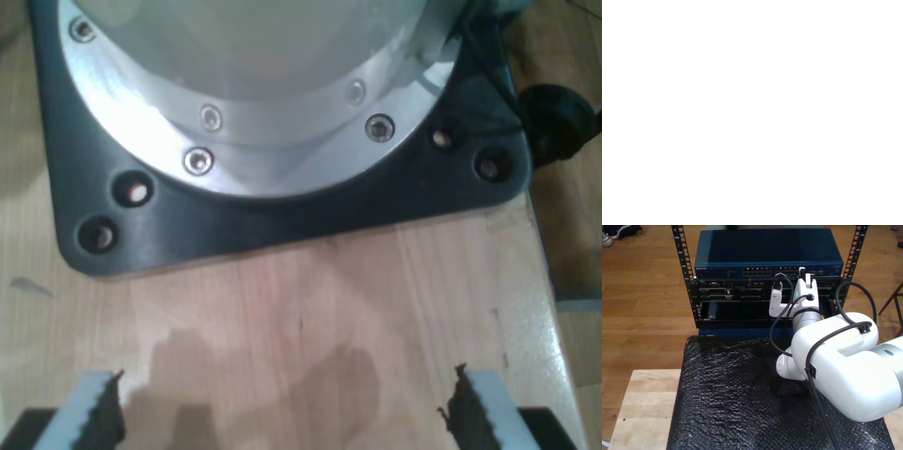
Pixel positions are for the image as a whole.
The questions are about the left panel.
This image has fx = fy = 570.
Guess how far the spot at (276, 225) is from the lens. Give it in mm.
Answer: About 176 mm.
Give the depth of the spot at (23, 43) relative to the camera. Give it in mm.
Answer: It's 189 mm away.
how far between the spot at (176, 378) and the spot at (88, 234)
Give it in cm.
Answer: Roughly 5.1 cm.
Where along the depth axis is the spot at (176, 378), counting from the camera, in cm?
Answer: Around 17.4 cm.
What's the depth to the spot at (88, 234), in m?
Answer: 0.176 m or so.
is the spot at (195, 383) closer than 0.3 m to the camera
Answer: yes
